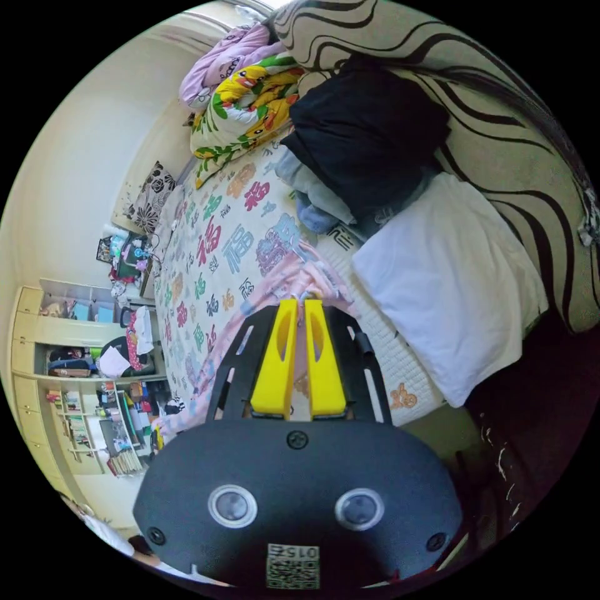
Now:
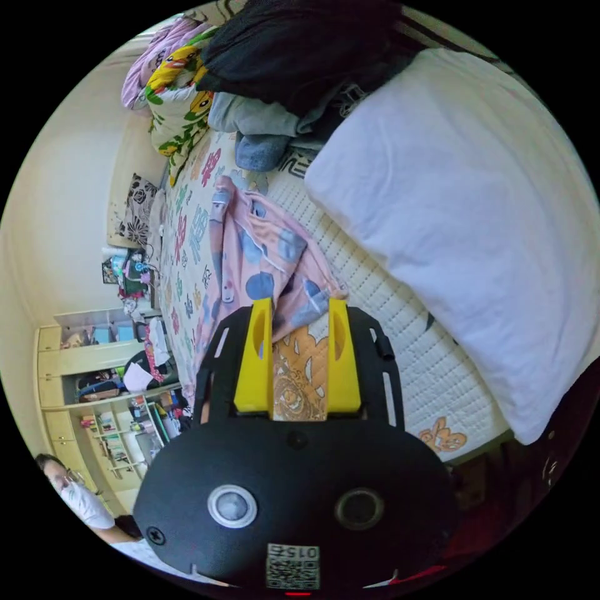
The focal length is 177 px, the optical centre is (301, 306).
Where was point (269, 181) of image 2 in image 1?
[318, 239]
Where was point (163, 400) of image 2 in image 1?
[133, 390]
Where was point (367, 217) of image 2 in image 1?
[377, 285]
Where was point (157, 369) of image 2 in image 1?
[138, 357]
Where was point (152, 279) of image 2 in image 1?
[149, 268]
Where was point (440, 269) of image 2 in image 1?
[403, 312]
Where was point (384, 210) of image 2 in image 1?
[385, 284]
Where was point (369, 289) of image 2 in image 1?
[370, 316]
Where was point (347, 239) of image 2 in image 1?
[363, 290]
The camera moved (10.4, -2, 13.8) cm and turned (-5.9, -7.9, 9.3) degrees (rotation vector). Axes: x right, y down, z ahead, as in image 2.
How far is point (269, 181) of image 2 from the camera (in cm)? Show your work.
In image 1: (318, 239)
Lens distortion: too large to triangulate
Depth by eye ≈ 20.5 cm
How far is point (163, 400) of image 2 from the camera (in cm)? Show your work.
In image 1: (133, 390)
Lens distortion: too large to triangulate
Depth by eye ≈ 169.0 cm
